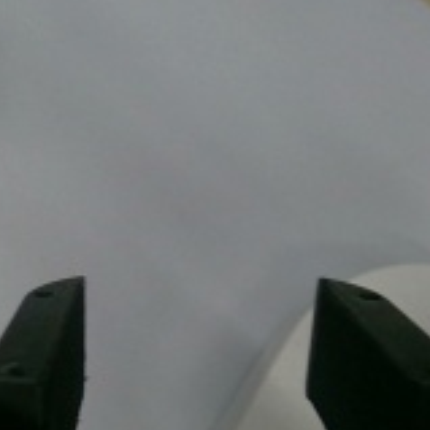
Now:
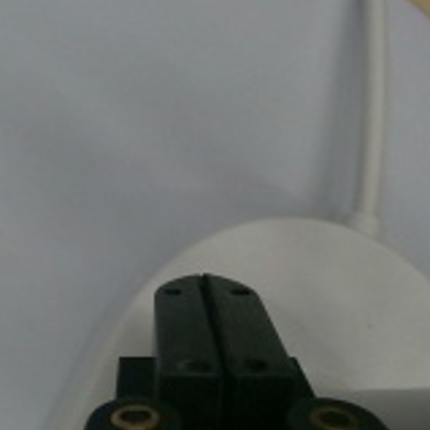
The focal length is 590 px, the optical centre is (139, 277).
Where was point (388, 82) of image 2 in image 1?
out of view
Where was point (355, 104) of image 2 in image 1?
out of view
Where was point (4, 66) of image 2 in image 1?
[208, 141]
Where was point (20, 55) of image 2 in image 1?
[220, 133]
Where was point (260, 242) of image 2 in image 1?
[405, 281]
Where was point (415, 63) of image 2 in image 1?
out of view
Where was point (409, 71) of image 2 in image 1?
out of view
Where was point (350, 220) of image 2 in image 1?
out of view
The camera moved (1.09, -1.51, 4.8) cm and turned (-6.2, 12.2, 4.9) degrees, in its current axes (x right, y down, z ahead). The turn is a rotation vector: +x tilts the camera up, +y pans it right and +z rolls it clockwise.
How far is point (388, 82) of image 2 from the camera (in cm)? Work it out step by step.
In image 1: out of view, so can't triangulate
Depth ~ 18.9 cm
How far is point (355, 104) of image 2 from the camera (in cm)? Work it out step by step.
In image 1: out of view, so can't triangulate
Depth ~ 18.5 cm
